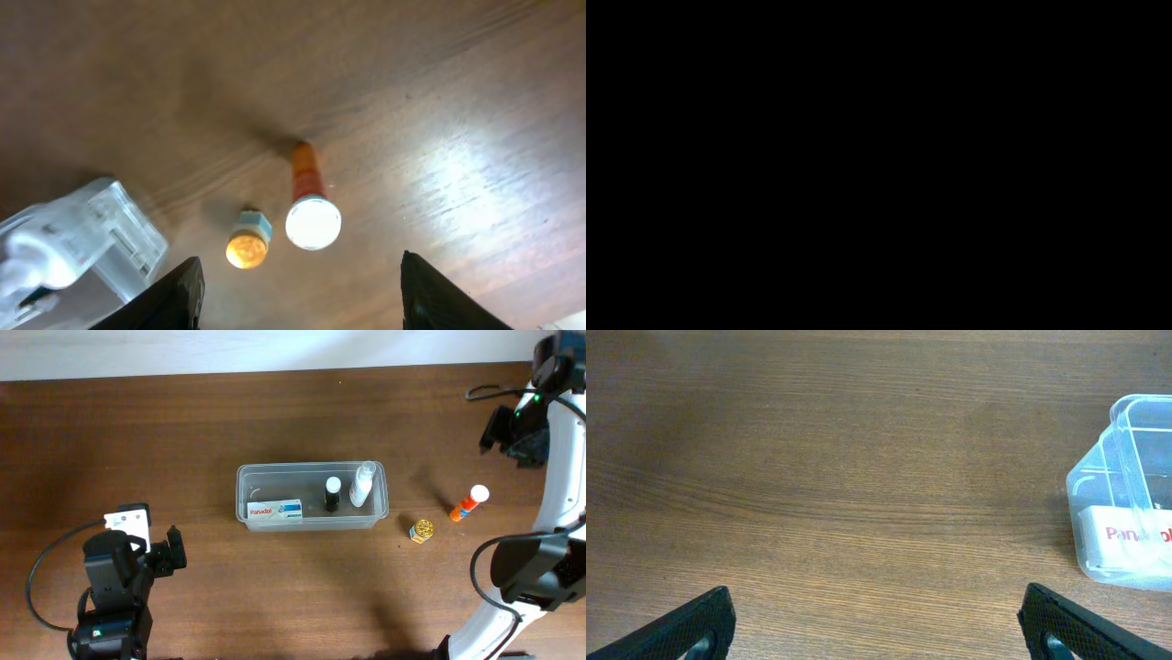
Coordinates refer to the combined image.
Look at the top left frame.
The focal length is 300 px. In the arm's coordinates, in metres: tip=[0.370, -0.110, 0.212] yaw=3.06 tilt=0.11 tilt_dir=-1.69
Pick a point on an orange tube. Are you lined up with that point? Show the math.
Orange tube: pixel (310, 196)
Where the gripper would land: (290, 130)
Gap right in the image ≈ 0.012 m
Gap up in the image ≈ -0.016 m
Image right, in the arm's axes = (cos(yaw), sin(yaw)) = (cos(3.06), sin(3.06)) = (-0.997, 0.082)
Image up, in the arm's axes = (-sin(yaw), cos(yaw)) = (-0.082, -0.997)
Move = gap right × image right + gap up × image up = 0.012 × (-0.997, 0.082) + (-0.016) × (-0.082, -0.997) = (-0.011, 0.017) m
New position = tip + move = (0.370, -0.110) + (-0.011, 0.017) = (0.359, -0.093) m
Distance to move = √((-0.011)² + 0.017²) = 0.02025 m
Lined up (within 0.02 m)? 0.02025 ≥ 0.02, so no
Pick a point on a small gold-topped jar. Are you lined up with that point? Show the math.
Small gold-topped jar: pixel (248, 240)
Where the gripper would land: (290, 130)
Gap right in the image ≈ -0.041 m
Gap up in the image ≈ -0.099 m
Image right, in the arm's axes = (cos(yaw), sin(yaw)) = (cos(3.06), sin(3.06)) = (-0.997, 0.082)
Image up, in the arm's axes = (-sin(yaw), cos(yaw)) = (-0.082, -0.997)
Move = gap right × image right + gap up × image up = -0.041 × (-0.997, 0.082) + (-0.099) × (-0.082, -0.997) = (0.049, 0.095) m
New position = tip + move = (0.370, -0.110) + (0.049, 0.095) = (0.419, -0.015) m
Distance to move = √(0.049² + 0.095²) = 0.107 m
Lined up (within 0.02 m)? 0.107 ≥ 0.02, so no
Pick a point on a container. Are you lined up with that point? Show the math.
Container: pixel (138, 240)
Where the gripper would land: (290, 130)
Gap right in the image ≈ -0.152 m
Gap up in the image ≈ -0.103 m
Image right, in the arm's axes = (cos(yaw), sin(yaw)) = (cos(3.06), sin(3.06)) = (-0.997, 0.082)
Image up, in the arm's axes = (-sin(yaw), cos(yaw)) = (-0.082, -0.997)
Move = gap right × image right + gap up × image up = -0.152 × (-0.997, 0.082) + (-0.103) × (-0.082, -0.997) = (0.160, 0.090) m
New position = tip + move = (0.370, -0.110) + (0.160, 0.090) = (0.530, -0.020) m
Distance to move = √(0.160² + 0.090²) = 0.184 m
Lined up (within 0.02 m)? 0.184 ≥ 0.02, so no
